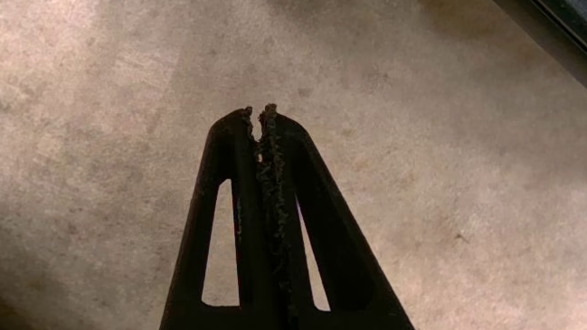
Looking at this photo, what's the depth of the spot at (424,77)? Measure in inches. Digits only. 21.0
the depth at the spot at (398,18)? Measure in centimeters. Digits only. 52.2
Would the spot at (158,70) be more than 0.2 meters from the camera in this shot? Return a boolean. true
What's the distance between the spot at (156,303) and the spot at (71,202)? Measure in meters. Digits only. 0.120
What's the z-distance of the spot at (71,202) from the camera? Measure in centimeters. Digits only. 50.6
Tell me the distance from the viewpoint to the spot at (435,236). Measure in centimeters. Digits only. 55.8
